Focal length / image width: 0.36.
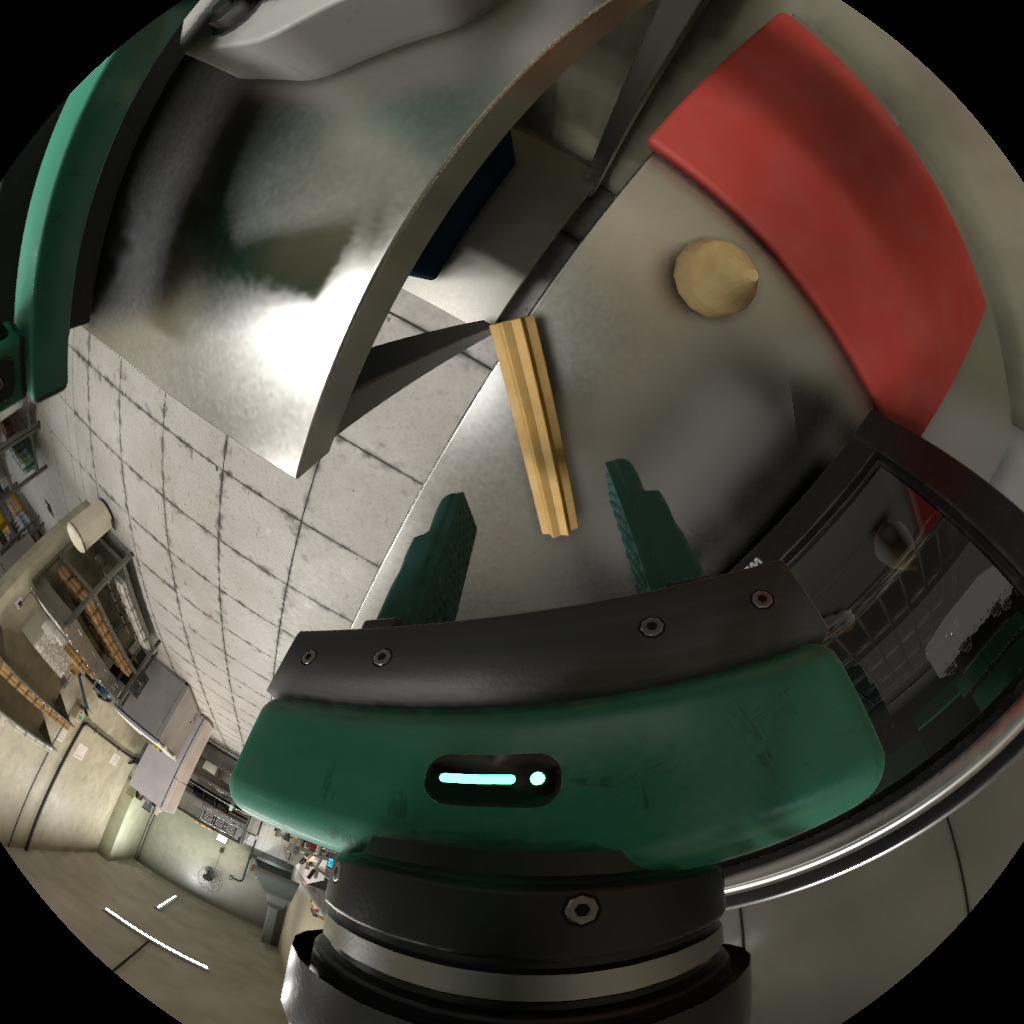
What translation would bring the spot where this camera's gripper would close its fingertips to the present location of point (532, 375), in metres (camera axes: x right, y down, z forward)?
(0.000, -0.068, 0.037)

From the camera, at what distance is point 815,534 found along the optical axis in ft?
0.64

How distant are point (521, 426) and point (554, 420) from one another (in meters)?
0.02

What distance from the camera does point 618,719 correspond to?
1.70 inches

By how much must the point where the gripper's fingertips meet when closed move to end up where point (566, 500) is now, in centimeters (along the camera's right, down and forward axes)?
(2.4, -0.1, 8.2)

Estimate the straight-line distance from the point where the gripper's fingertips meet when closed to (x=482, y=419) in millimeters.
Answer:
99

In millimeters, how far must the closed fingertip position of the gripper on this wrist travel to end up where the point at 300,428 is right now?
118

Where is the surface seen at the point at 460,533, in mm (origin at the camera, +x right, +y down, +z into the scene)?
(-19, 8, 137)

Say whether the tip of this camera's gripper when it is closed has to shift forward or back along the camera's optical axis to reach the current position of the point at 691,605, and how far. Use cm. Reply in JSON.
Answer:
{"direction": "back", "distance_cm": 9.6}

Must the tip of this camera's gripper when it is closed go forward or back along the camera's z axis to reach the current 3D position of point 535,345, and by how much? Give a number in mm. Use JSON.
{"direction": "forward", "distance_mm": 33}

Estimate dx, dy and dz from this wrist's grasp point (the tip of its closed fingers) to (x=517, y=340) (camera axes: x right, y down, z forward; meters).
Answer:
(-0.008, -0.085, 0.029)

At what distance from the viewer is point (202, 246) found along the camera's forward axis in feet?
0.33

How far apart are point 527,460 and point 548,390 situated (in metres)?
0.04

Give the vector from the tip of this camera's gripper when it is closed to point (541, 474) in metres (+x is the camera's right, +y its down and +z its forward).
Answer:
(0.007, -0.016, 0.068)

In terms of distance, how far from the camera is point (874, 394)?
175 mm

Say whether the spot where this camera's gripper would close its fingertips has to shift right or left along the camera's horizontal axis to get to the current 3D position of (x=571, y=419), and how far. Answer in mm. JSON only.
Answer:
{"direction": "right", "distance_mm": 27}

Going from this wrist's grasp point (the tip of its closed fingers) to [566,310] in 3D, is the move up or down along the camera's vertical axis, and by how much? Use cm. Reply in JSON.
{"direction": "up", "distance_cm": 11.1}

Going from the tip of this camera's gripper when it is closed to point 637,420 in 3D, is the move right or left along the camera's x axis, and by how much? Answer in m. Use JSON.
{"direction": "right", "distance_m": 0.070}

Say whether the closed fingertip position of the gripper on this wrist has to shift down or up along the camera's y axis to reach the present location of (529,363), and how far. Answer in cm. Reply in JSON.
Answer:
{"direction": "up", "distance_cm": 7.3}

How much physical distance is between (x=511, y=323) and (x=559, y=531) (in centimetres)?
13.4
